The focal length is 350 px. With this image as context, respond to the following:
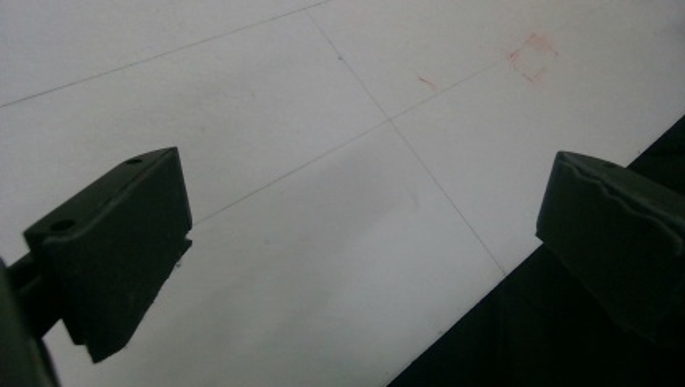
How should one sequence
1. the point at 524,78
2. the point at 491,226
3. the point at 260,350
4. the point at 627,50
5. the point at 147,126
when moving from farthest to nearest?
the point at 627,50
the point at 524,78
the point at 491,226
the point at 147,126
the point at 260,350

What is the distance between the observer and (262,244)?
0.164 metres

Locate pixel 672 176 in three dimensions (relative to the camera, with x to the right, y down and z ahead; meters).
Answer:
(0.229, -0.012, 0.241)

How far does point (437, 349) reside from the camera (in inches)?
6.46

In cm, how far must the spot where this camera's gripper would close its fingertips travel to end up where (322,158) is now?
8.2

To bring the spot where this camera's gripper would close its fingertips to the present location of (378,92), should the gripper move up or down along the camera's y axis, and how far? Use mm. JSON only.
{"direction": "up", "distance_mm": 56}

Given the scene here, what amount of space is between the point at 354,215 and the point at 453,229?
2.18 inches

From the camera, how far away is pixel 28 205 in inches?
5.80

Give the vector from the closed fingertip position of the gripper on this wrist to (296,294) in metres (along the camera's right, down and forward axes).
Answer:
(-0.026, 0.051, 0.052)

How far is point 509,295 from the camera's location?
0.183 metres

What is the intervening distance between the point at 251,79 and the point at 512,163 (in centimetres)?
16.4

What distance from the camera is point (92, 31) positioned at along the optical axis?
183 mm

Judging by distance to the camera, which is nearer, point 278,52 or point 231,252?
point 231,252

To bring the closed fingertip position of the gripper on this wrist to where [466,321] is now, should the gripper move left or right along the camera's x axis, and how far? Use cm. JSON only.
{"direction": "right", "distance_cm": 5.6}

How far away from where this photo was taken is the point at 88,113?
167 mm

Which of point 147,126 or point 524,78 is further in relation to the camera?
point 524,78

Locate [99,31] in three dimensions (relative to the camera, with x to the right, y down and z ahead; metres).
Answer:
(-0.129, -0.086, 0.184)

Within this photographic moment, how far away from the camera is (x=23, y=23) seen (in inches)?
6.90

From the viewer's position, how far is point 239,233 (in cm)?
16.4

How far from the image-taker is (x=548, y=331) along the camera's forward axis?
18.0cm

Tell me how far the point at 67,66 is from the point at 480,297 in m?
0.239

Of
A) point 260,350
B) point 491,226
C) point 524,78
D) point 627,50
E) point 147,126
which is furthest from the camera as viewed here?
point 627,50

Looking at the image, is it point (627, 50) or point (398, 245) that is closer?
point (398, 245)

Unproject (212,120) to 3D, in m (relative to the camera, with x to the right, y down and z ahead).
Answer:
(-0.067, -0.038, 0.181)

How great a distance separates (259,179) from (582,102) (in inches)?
9.25

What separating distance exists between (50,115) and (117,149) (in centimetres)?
3.4

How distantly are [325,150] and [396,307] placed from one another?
0.289 feet
